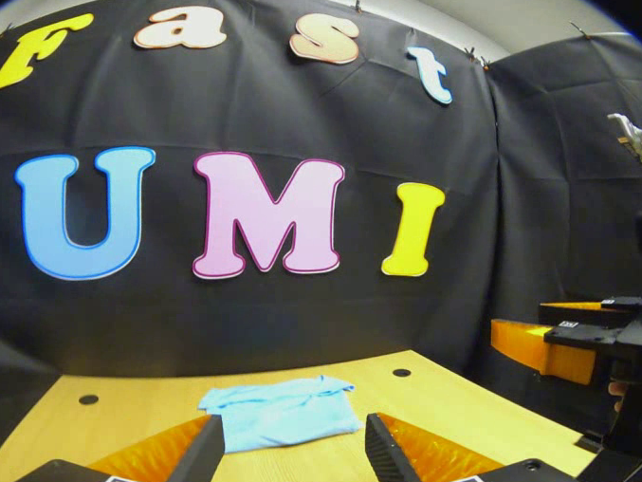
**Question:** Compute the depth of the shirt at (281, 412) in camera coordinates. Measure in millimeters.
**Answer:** 535

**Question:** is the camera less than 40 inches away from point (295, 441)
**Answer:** yes

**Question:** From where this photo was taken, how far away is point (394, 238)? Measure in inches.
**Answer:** 32.4

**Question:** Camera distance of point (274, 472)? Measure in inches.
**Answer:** 13.7

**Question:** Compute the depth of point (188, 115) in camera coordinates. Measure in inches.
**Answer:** 23.3

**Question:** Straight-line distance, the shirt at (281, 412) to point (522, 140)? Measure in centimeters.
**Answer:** 126.7

